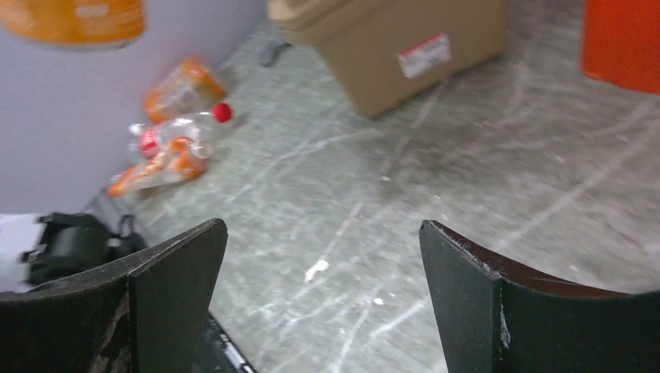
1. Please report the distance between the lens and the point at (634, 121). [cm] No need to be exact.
31
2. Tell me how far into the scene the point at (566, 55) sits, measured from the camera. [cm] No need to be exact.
38
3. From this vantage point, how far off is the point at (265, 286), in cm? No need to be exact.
40
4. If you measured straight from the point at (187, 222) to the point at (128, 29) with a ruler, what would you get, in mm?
401
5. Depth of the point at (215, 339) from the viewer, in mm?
395
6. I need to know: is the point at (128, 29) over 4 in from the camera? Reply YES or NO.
YES
